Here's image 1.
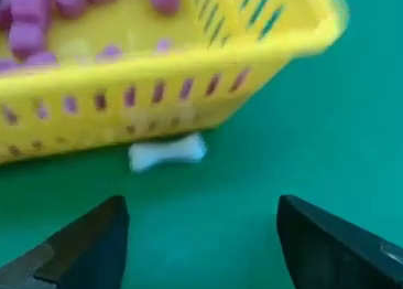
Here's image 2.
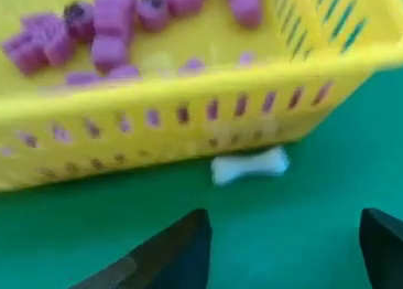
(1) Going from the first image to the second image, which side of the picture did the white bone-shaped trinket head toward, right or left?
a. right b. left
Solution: a. right
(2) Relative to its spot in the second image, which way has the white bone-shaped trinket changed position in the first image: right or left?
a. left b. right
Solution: a. left
